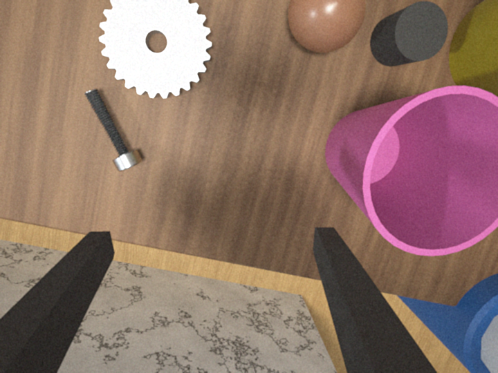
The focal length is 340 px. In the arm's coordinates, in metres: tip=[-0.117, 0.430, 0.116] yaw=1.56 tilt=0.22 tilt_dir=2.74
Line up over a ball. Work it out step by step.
Ball: at (325, 23)
Spot straight below the gripper: (213, 170)
Error right in the image ≈ 0.057 m
Error up in the image ≈ 0.079 m
Image right, in the arm's axes = (cos(yaw), sin(yaw)) = (cos(1.56), sin(1.56)) = (0.011, 1.000)
Image up, in the arm's axes = (-sin(yaw), cos(yaw)) = (-1.000, 0.011)
Move = error right · image right + error up · image up = 0.057 · (0.011, 1.000) + 0.079 · (-1.000, 0.011) = (-0.078, 0.058) m
Target = tip + move = (-0.117, 0.430) + (-0.078, 0.058) = (-0.195, 0.488) m
Length of the move = √((-0.078)² + 0.058²) = 0.097 m
Lined up to begin with (within 0.02 m)? 0.097 ≥ 0.02, so no
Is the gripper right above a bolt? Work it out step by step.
Bolt: at (106, 119)
Spot straight below the gripper: (213, 170)
Error right in the image ≈ -0.058 m
Error up in the image ≈ 0.033 m
Image right, in the arm's axes = (cos(yaw), sin(yaw)) = (cos(1.56), sin(1.56)) = (0.011, 1.000)
Image up, in the arm's axes = (-sin(yaw), cos(yaw)) = (-1.000, 0.011)
Move = error right · image right + error up · image up = -0.058 · (0.011, 1.000) + 0.033 · (-1.000, 0.011) = (-0.034, -0.058) m
Target = tip + move = (-0.117, 0.430) + (-0.034, -0.058) = (-0.151, 0.372) m
Length of the move = √((-0.034)² + (-0.058)²) = 0.067 m
Lined up (within 0.02 m)? 0.067 ≥ 0.02, so no
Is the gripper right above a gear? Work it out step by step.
Gear: at (134, 48)
Spot straight below the gripper: (213, 170)
Error right in the image ≈ -0.040 m
Error up in the image ≈ 0.072 m
Image right, in the arm's axes = (cos(yaw), sin(yaw)) = (cos(1.56), sin(1.56)) = (0.011, 1.000)
Image up, in the arm's axes = (-sin(yaw), cos(yaw)) = (-1.000, 0.011)
Move = error right · image right + error up · image up = -0.040 · (0.011, 1.000) + 0.072 · (-1.000, 0.011) = (-0.072, -0.039) m
Target = tip + move = (-0.117, 0.430) + (-0.072, -0.039) = (-0.189, 0.391) m
Length of the move = √((-0.072)² + (-0.039)²) = 0.082 m
Lined up (within 0.02 m)? 0.082 ≥ 0.02, so no
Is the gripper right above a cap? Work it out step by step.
Cap: at (409, 34)
Spot straight below the gripper: (213, 170)
Error right in the image ≈ 0.105 m
Error up in the image ≈ 0.075 m
Image right, in the arm's axes = (cos(yaw), sin(yaw)) = (cos(1.56), sin(1.56)) = (0.011, 1.000)
Image up, in the arm's axes = (-sin(yaw), cos(yaw)) = (-1.000, 0.011)
Move = error right · image right + error up · image up = 0.105 · (0.011, 1.000) + 0.075 · (-1.000, 0.011) = (-0.074, 0.106) m
Target = tip + move = (-0.117, 0.430) + (-0.074, 0.106) = (-0.191, 0.536) m
Length of the move = √((-0.074)² + 0.106²) = 0.129 m
Lined up (within 0.02 m)? 0.129 ≥ 0.02, so no
